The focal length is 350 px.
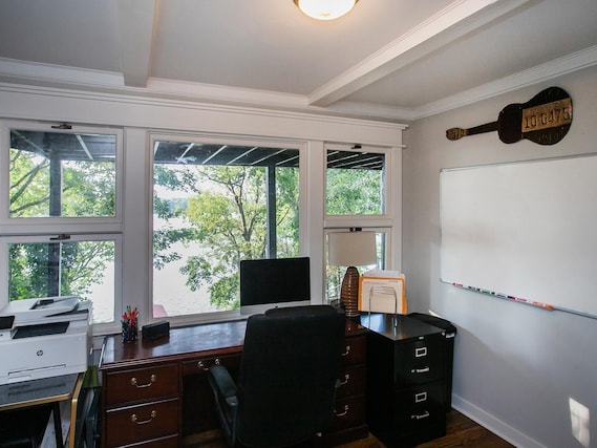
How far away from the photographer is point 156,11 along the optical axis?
146 cm

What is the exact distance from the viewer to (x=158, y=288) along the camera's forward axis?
2472mm

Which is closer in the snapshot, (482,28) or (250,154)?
(482,28)

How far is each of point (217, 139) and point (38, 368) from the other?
1746mm

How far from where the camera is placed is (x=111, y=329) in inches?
90.7

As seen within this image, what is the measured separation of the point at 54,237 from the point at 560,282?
309 centimetres

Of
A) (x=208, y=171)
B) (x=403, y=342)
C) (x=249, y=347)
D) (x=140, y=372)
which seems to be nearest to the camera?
(x=249, y=347)

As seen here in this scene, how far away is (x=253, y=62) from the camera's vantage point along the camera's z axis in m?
2.01

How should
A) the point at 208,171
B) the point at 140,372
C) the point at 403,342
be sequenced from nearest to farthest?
1. the point at 140,372
2. the point at 403,342
3. the point at 208,171

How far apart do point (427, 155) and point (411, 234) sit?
27.8 inches

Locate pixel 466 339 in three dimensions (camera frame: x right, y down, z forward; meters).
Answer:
(1.28, 0.88, 2.68)

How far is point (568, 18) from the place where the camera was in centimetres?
158

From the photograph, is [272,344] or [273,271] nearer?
[272,344]

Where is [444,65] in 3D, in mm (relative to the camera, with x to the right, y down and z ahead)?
(882, -960, 2129)

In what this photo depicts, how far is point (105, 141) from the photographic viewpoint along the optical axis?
2308 millimetres

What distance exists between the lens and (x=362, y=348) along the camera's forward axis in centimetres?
238

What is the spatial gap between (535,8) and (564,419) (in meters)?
2.19

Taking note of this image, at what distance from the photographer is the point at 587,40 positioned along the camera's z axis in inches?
70.8

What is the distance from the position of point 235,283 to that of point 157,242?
0.65m

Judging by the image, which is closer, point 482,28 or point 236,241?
point 482,28

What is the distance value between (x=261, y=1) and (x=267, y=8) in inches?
2.0

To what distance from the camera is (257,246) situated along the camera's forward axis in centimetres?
277

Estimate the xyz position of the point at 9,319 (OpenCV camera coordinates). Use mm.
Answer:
(-1396, 461, 1676)
